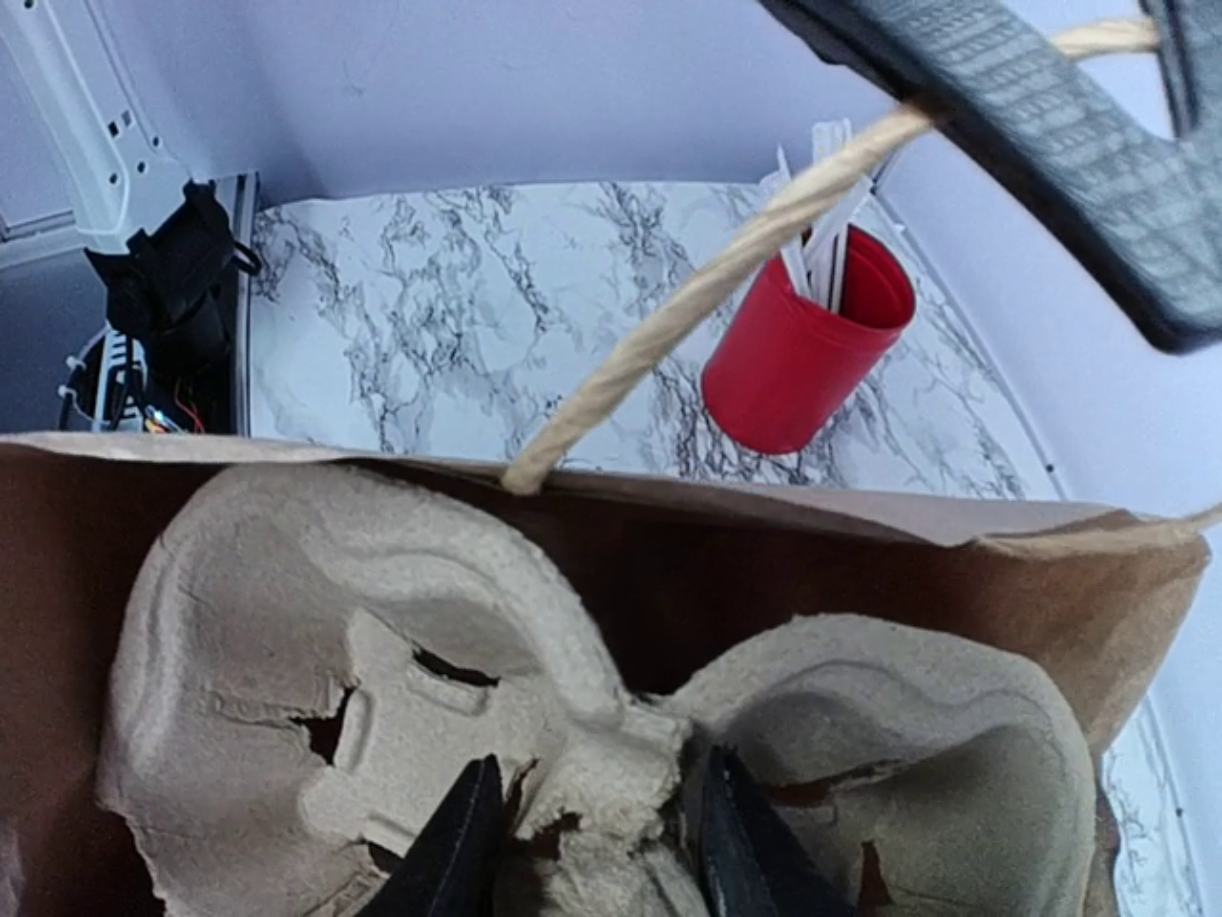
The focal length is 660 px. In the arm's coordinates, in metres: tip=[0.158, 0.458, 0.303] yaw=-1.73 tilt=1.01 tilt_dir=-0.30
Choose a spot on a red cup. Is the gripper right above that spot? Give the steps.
Red cup: pixel (791, 358)
Going straight down, the gripper lands at: (602, 787)
Offset right in the picture ≈ 0.170 m
Offset up in the picture ≈ 0.260 m
Picture right, in the arm's axes = (cos(yaw), sin(yaw)) = (cos(-1.73), sin(-1.73)) = (-0.159, -0.987)
Picture up, in the arm's axes = (-sin(yaw), cos(yaw)) = (0.987, -0.159)
Move = offset right × picture right + offset up × picture up = 0.170 × (-0.159, -0.987) + 0.260 × (0.987, -0.159) = (0.230, -0.209) m
Target = tip + move = (0.158, 0.458) + (0.230, -0.209) = (0.388, 0.249) m
Distance to move = √(0.230² + (-0.209)²) = 0.311 m
Lined up (within 0.02 m)? 0.311 ≥ 0.02, so no
